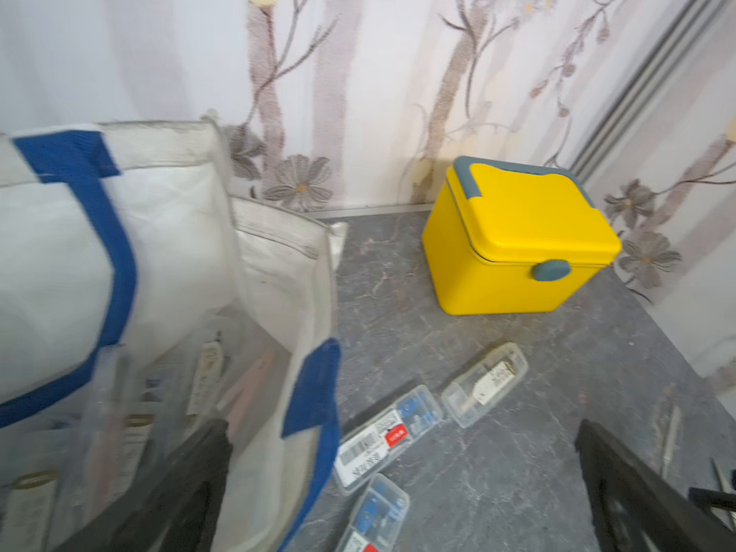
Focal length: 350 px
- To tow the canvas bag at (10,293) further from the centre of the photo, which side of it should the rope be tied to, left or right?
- left
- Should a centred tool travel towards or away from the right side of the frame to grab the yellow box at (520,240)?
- towards
